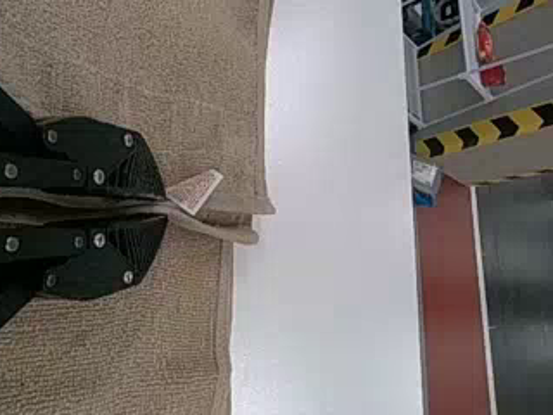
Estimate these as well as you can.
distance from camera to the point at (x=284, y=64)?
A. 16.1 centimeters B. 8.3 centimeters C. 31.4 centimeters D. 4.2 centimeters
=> C
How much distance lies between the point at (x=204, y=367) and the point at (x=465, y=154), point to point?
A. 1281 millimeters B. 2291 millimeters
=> B
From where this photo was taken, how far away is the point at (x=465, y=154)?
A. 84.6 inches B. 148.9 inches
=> A
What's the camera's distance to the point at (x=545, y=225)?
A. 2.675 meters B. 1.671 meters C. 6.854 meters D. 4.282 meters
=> D
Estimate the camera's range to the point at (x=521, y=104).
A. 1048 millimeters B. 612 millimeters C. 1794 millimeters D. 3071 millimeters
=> C
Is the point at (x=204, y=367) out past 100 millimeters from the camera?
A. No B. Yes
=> B
